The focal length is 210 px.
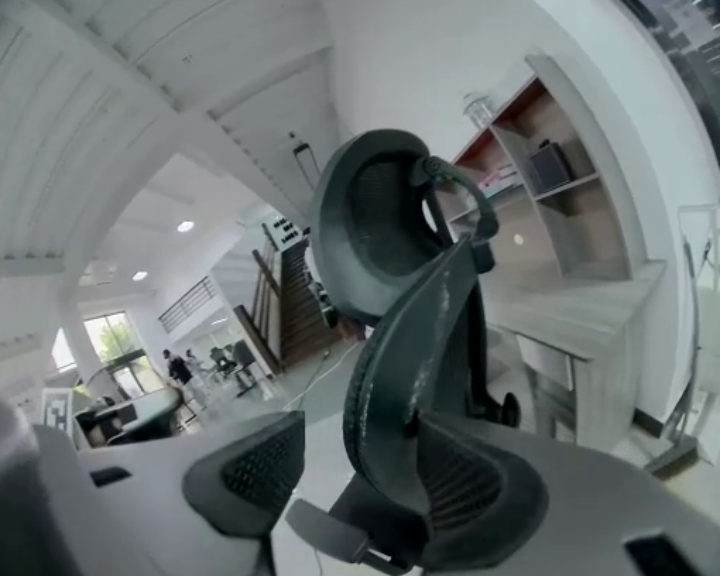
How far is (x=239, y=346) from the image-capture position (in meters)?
3.04

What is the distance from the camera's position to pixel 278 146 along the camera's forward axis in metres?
2.24

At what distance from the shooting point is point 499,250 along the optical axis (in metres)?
1.04

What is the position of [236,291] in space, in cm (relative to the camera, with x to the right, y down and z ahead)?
(-210.3, 3.1, 334.5)

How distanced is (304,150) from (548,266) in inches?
93.16

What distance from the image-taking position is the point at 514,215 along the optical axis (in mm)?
812

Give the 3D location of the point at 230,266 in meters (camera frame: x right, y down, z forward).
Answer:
(-2.373, -0.440, 3.596)

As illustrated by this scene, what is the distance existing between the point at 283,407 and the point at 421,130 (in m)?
2.56

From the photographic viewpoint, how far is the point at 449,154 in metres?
0.97

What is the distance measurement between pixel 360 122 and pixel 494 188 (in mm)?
1598

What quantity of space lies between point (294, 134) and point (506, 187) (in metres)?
2.48

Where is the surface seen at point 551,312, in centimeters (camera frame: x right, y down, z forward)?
(51.1, 5.4, 46.1)

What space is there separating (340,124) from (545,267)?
2.56 m

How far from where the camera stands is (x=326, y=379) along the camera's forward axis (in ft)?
6.87

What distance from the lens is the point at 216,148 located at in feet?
4.96

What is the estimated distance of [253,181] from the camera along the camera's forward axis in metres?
2.28

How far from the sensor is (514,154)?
1.775 feet
